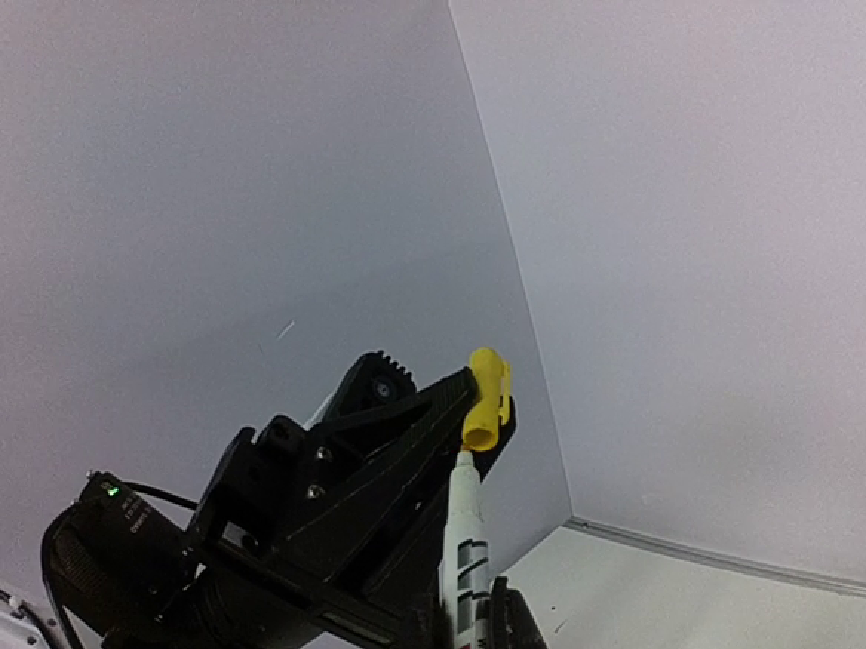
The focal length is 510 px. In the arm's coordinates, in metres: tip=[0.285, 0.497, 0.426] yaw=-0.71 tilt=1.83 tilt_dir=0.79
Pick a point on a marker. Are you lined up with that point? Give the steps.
Marker: pixel (463, 541)
Spot straight below the gripper: (475, 610)
Gap right in the image ≈ -0.001 m
Gap up in the image ≈ 0.014 m
Image right, in the arm's axes = (cos(yaw), sin(yaw)) = (cos(-0.71), sin(-0.71)) = (0.758, -0.652)
Image up, in the arm's axes = (-sin(yaw), cos(yaw)) = (0.652, 0.758)
Move = gap right · image right + gap up · image up = -0.001 · (0.758, -0.652) + 0.014 · (0.652, 0.758) = (0.008, 0.011) m
Target = tip + move = (0.285, 0.497) + (0.008, 0.011) = (0.293, 0.508) m
Length of the move = √(0.008² + 0.011²) = 0.014 m
Lined up (within 0.02 m)? 0.014 < 0.02, so yes
